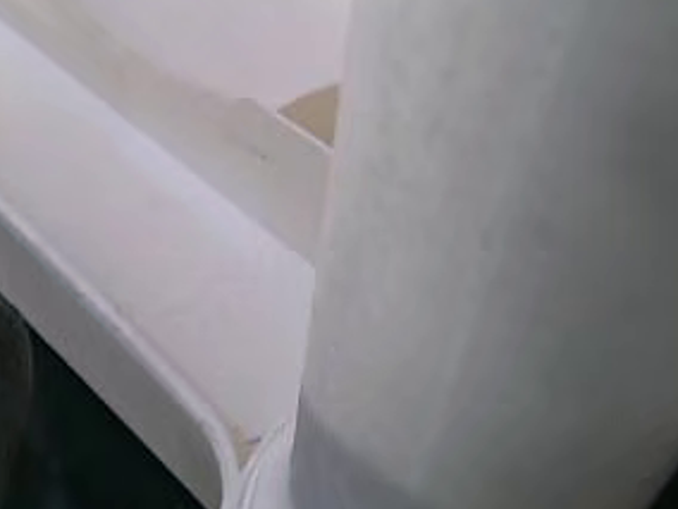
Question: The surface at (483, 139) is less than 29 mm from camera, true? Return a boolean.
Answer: False

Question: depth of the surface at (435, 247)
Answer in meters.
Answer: 0.062 m

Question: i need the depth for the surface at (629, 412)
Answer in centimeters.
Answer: 7.0 cm

